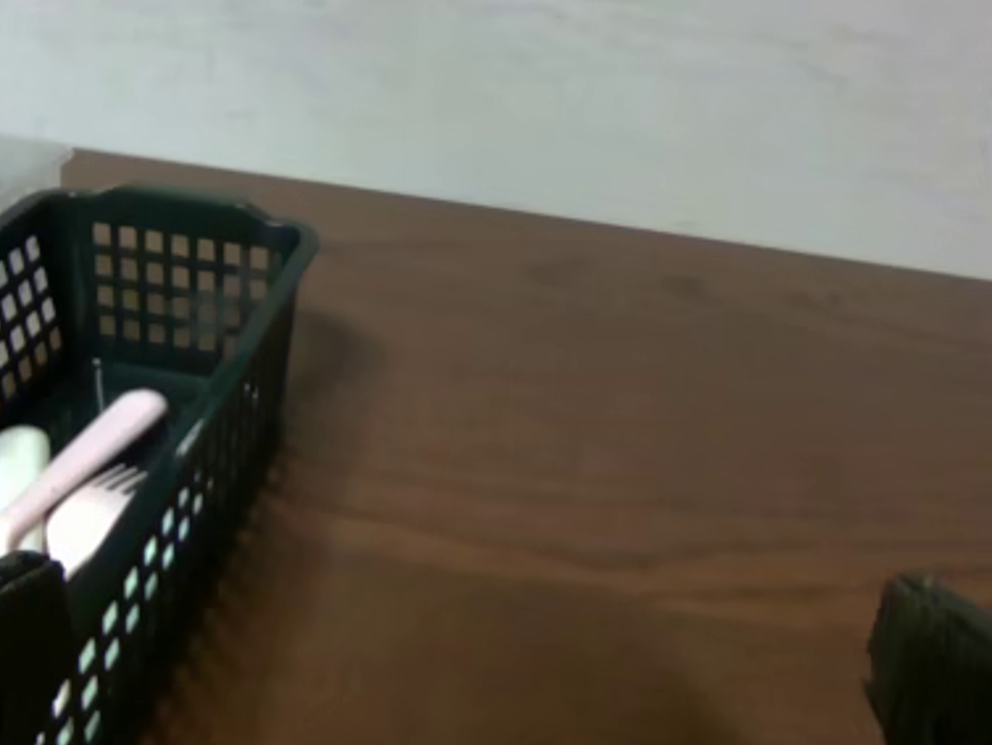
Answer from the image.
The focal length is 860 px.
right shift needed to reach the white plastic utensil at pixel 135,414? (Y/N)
N
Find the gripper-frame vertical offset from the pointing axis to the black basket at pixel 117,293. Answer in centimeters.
down 8.0 cm
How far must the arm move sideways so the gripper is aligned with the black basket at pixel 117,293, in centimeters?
left 16.1 cm
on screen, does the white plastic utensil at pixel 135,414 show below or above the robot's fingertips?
above
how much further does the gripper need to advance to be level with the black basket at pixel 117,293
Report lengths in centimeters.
around 28.8 cm
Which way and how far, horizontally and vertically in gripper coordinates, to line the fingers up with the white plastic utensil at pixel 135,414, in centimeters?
left 14.2 cm, then down 11.7 cm
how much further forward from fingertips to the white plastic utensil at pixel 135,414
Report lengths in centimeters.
around 24.2 cm
